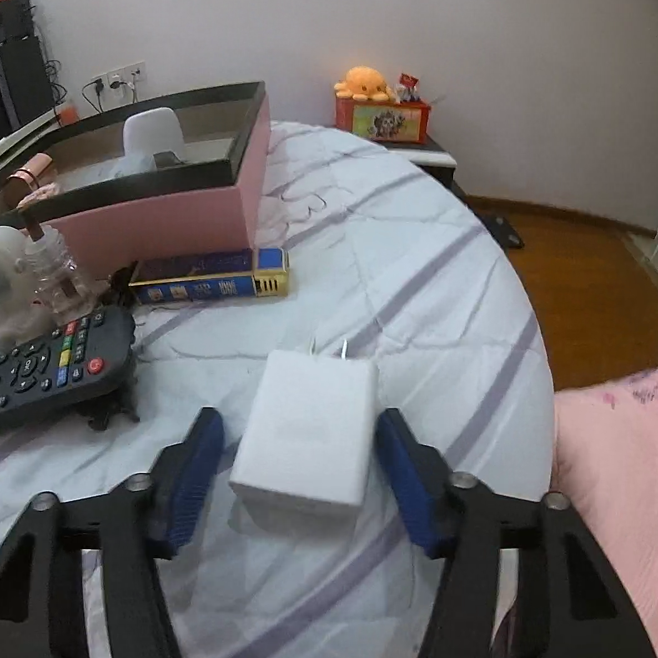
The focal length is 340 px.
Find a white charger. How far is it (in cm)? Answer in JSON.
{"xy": [302, 455], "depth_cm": 9.3}
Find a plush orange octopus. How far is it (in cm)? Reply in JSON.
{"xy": [364, 84], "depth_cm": 92.9}
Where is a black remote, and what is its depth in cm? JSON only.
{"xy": [77, 362], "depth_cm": 11.5}
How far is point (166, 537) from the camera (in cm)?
6.2
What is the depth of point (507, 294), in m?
0.157
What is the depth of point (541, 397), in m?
0.120
